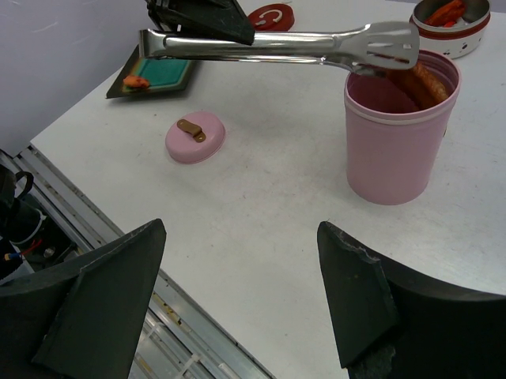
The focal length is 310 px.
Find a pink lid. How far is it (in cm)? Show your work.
Location: (195, 136)
Edges: (169, 154), (220, 120)
Span in the image = √((220 − 169)² + (154 − 120)²) = 61 px
Actual span ≈ 10.6 cm
Depth = focal length × actual span ÷ span in the image = 310 × 10.6 ÷ 61 = 53.9 cm
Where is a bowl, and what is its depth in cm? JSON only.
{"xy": [455, 41], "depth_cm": 48.3}
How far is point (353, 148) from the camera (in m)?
0.358
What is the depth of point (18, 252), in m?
0.517
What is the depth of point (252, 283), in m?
0.390
